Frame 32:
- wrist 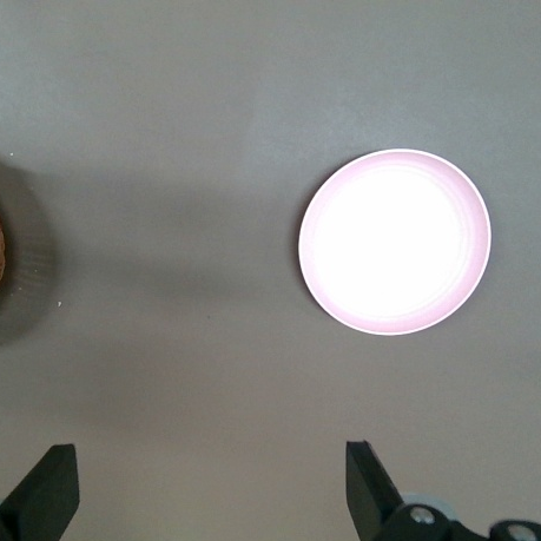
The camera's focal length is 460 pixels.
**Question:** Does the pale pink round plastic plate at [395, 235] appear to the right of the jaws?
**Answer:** yes

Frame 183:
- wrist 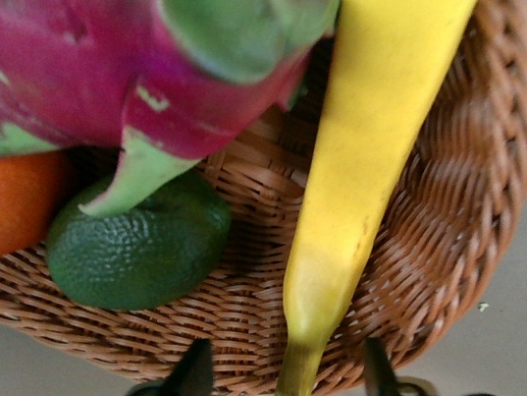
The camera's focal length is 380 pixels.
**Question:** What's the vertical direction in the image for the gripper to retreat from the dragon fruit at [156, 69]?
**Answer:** down

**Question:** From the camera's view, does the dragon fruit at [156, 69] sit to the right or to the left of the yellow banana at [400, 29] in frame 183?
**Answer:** left

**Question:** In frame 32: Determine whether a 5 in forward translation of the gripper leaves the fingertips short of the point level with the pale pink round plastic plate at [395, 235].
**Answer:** yes

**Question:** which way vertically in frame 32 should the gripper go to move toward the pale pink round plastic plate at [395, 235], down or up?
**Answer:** up

